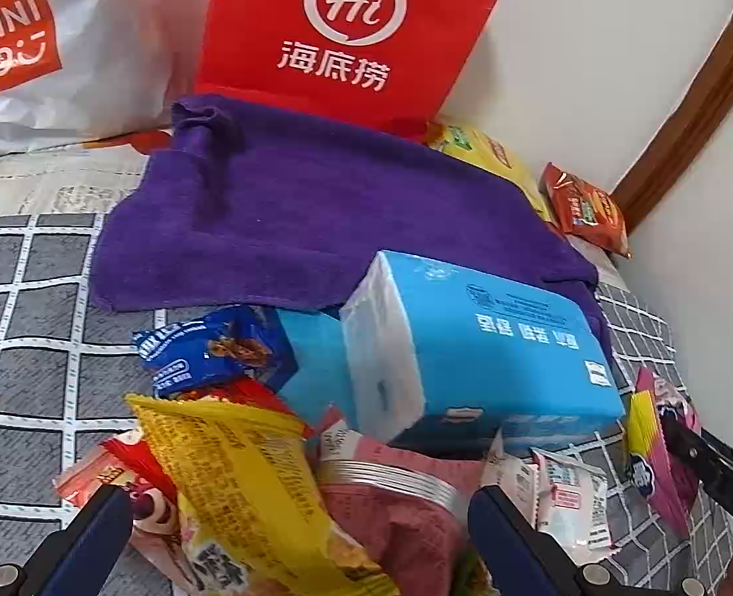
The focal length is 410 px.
**Question:** Find the distance between point (441, 364) and the camera.
(A) 157mm (B) 367mm (C) 240mm (D) 561mm
**Answer:** A

**Question:** Report the point-to-point distance between point (217, 501) and point (441, 364).
(A) 100mm (B) 32mm (C) 56mm
**Answer:** A

**Question:** I'm trying to figure out if point (486, 122) or point (504, 517) is closer to the camera. Which?
(A) point (504, 517) (B) point (486, 122)
**Answer:** A

